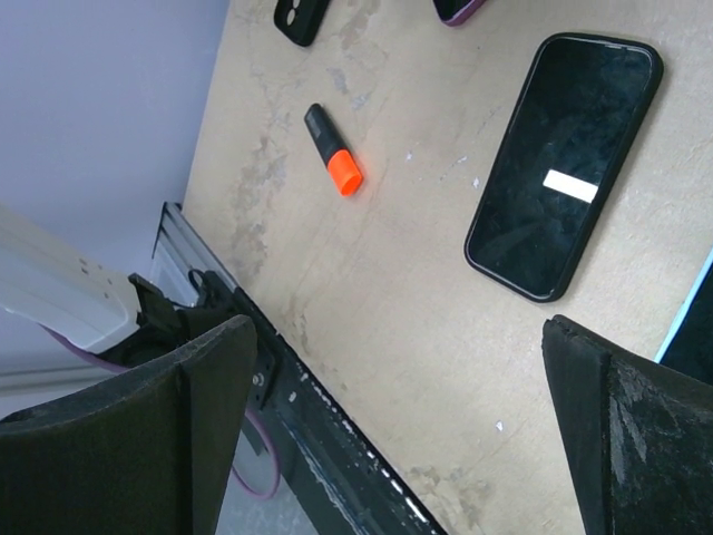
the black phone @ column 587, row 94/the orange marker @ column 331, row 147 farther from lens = orange marker
